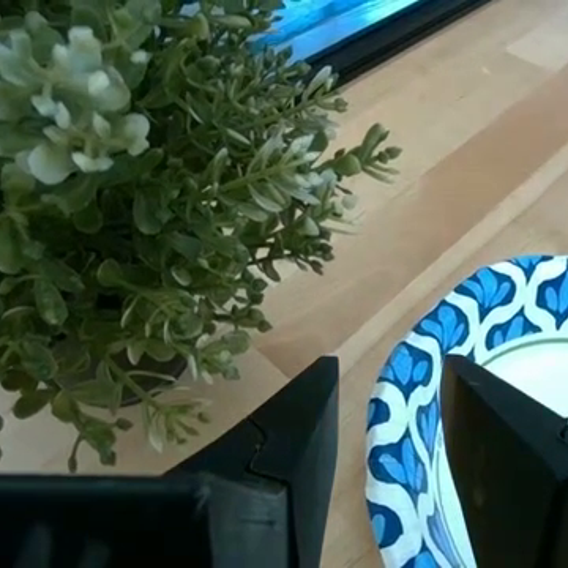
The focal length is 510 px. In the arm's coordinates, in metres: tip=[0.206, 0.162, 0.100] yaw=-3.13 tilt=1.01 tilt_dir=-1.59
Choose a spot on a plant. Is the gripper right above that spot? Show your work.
Plant: at (139, 194)
Spot straight below the gripper: (368, 483)
Gap right in the image ≈ -0.054 m
Gap up in the image ≈ 0.028 m
Image right, in the arm's axes = (cos(yaw), sin(yaw)) = (cos(-3.13), sin(-3.13)) = (-1.000, -0.012)
Image up, in the arm's axes = (-sin(yaw), cos(yaw)) = (0.012, -1.000)
Move = gap right * image right + gap up * image up = -0.054 * (-1.000, -0.012) + 0.028 * (0.012, -1.000) = (0.054, -0.027) m
New position = tip + move = (0.206, 0.162) + (0.054, -0.027) = (0.260, 0.135) m
Length of the move = sqrt(0.054^2 + (-0.027)^2) = 0.060 m
Lined up (within 0.02 m)? 0.060 >= 0.02, so no
